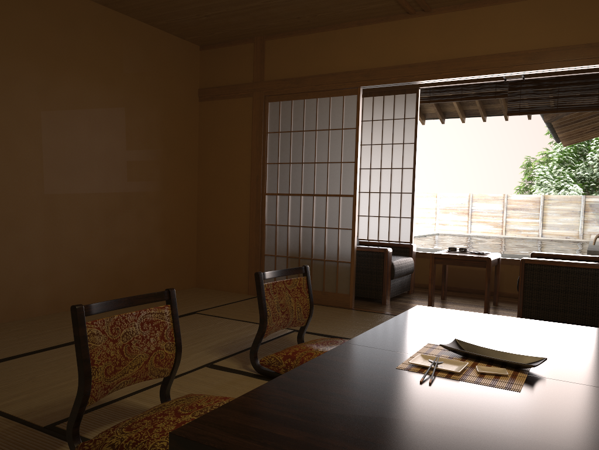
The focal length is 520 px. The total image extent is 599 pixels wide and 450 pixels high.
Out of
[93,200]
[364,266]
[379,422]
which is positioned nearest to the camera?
[379,422]

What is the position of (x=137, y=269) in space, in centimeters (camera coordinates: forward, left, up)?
(478, 150, -32)

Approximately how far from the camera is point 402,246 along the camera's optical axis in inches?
216

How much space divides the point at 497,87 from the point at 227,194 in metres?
3.11

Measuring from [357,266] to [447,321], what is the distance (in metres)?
2.38

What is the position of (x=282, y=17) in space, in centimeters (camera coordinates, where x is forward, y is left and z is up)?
(444, 15, 186)

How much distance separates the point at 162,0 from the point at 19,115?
4.70 ft

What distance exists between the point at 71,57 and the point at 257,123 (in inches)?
67.1

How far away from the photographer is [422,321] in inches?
100

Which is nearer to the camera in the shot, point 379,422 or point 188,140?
point 379,422

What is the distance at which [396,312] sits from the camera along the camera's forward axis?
4.52m

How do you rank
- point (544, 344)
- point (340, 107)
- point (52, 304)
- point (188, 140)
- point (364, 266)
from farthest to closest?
point (340, 107) > point (188, 140) > point (364, 266) > point (52, 304) > point (544, 344)

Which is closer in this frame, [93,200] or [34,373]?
[34,373]

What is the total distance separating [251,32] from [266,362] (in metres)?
3.37

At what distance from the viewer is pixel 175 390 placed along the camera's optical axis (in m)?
2.50

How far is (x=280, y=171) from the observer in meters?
8.90

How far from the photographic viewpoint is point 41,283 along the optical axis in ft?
13.0

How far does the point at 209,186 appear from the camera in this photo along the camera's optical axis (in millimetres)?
5346

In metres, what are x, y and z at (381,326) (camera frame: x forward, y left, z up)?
(2.41, -0.38, -0.42)

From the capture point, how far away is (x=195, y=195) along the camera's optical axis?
17.8 ft

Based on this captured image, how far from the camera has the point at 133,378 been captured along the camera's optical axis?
6.57 ft

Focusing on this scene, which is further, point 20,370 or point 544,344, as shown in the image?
point 20,370

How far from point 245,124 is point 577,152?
1264cm
